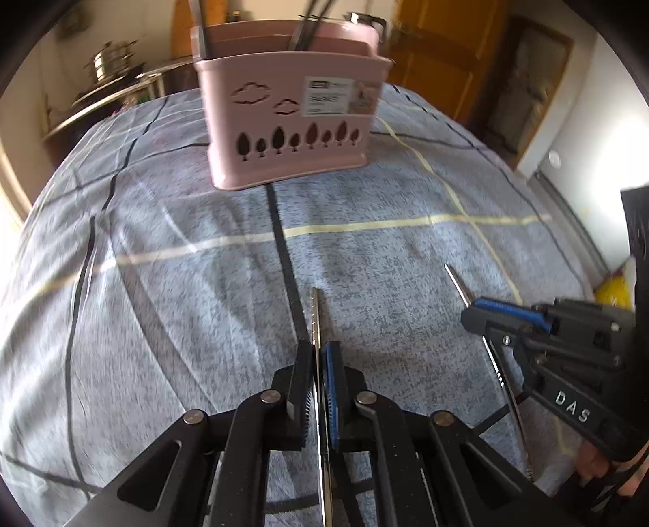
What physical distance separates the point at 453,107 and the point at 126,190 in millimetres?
1877

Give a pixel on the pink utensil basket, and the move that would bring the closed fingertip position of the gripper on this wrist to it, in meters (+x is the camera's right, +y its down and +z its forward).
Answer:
(288, 122), offset (-0.025, -0.156, 0.027)

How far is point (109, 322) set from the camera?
0.11 meters

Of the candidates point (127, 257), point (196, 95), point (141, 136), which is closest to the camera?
point (127, 257)

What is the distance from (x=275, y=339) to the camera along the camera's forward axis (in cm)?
12.7

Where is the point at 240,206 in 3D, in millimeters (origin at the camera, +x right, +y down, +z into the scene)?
(-60, -57, 171)

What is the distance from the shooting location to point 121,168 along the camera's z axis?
19.2 cm

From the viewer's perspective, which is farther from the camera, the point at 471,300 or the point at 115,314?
the point at 471,300

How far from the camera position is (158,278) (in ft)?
0.44

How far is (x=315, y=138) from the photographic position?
0.18m

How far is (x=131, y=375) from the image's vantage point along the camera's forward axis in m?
0.10

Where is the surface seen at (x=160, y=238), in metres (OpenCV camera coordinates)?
(-0.115, -0.032, 0.149)

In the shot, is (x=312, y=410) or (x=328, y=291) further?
(x=328, y=291)

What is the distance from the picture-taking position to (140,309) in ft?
0.40

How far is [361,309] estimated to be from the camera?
0.466 ft

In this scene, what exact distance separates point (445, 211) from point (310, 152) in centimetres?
12.8

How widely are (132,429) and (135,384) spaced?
1.03 inches

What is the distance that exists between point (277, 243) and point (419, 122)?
337mm

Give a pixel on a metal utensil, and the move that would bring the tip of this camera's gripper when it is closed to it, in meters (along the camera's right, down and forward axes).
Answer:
[316,316], offset (-0.002, -0.017, 0.006)
